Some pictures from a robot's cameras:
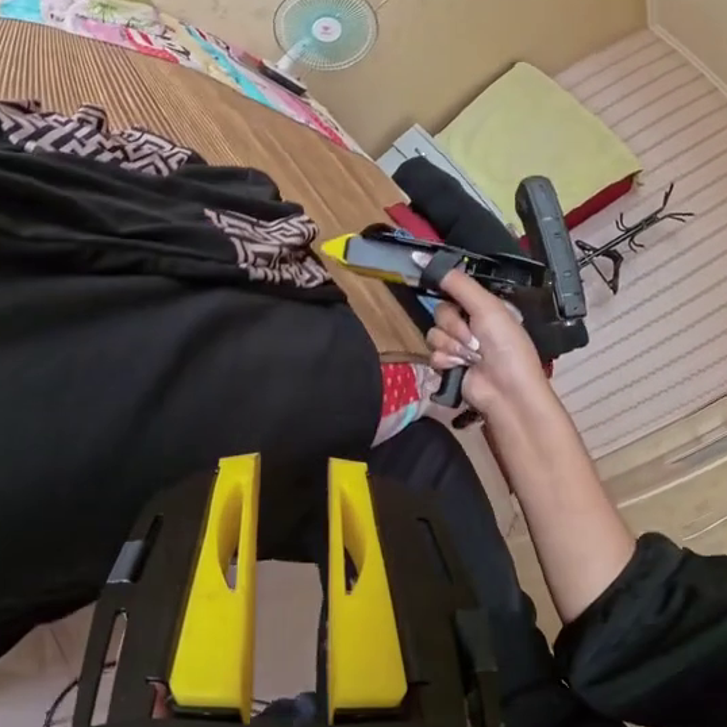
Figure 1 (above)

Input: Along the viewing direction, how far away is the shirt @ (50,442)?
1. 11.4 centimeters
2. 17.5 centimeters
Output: 2. 17.5 centimeters
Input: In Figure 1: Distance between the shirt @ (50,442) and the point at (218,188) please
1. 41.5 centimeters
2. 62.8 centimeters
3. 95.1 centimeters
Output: 1. 41.5 centimeters
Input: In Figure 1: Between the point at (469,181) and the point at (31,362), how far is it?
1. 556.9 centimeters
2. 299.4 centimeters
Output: 2. 299.4 centimeters
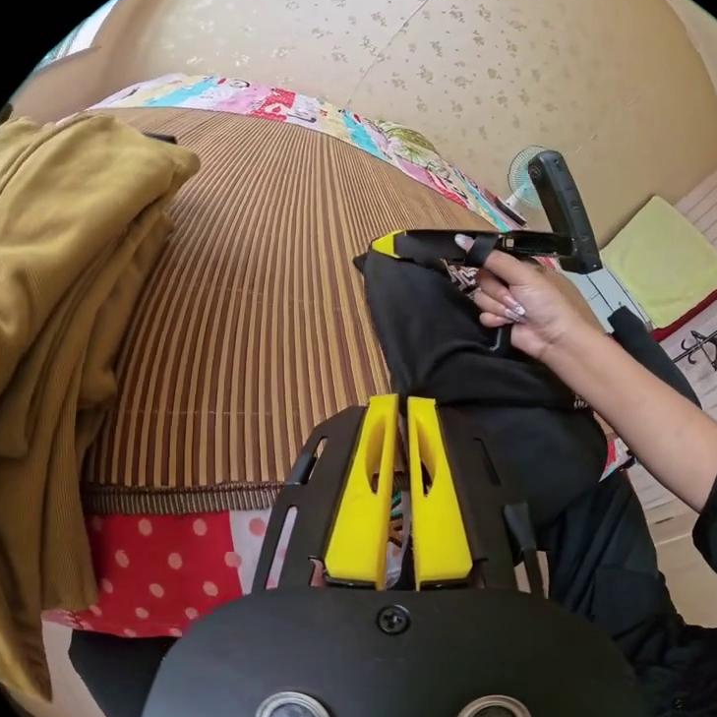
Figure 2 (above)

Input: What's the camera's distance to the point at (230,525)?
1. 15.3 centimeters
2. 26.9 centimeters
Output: 1. 15.3 centimeters
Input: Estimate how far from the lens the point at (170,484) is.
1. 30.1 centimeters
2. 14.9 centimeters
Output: 2. 14.9 centimeters
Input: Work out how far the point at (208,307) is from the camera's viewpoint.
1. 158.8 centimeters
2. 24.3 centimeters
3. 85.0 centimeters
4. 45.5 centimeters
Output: 2. 24.3 centimeters
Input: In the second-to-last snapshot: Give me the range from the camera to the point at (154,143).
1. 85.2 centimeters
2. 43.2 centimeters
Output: 2. 43.2 centimeters
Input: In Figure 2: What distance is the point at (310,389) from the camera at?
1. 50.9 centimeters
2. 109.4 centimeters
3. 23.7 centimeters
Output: 3. 23.7 centimeters
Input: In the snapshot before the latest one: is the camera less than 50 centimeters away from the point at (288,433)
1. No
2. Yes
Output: 2. Yes
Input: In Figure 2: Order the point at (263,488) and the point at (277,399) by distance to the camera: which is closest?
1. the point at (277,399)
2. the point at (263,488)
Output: 2. the point at (263,488)
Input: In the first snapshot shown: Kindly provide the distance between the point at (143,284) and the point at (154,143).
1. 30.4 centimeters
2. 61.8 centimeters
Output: 1. 30.4 centimeters
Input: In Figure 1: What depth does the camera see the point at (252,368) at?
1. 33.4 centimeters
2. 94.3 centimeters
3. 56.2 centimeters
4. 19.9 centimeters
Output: 1. 33.4 centimeters
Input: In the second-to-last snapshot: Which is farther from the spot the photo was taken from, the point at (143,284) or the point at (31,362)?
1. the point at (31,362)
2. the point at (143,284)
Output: 2. the point at (143,284)
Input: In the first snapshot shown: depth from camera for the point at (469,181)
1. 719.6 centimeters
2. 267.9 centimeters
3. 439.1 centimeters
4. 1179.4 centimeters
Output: 2. 267.9 centimeters
